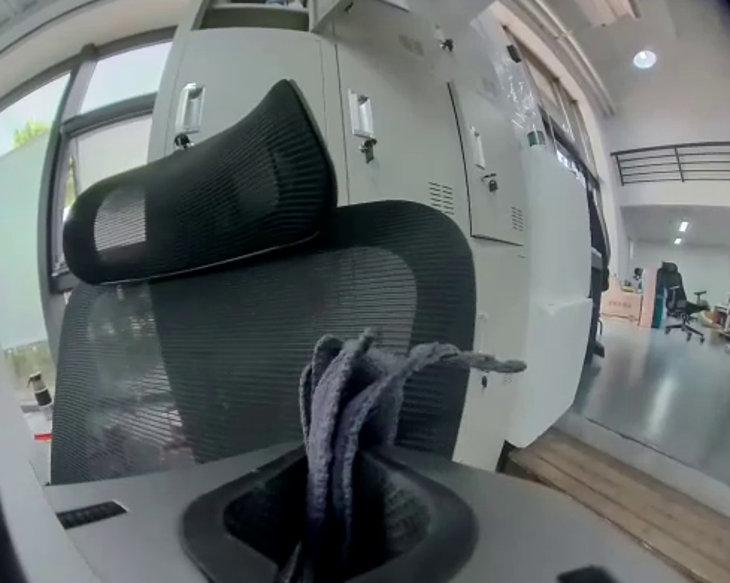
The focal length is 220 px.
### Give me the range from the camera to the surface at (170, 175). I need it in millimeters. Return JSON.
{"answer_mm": 171}

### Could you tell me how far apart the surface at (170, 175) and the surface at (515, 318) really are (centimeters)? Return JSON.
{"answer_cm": 80.6}

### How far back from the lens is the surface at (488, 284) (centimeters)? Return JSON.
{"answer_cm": 55.3}

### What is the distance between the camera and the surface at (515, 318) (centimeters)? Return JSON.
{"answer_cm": 62.7}

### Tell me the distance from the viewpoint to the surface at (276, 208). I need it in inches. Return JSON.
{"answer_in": 6.0}

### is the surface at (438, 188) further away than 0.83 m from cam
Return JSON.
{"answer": false}

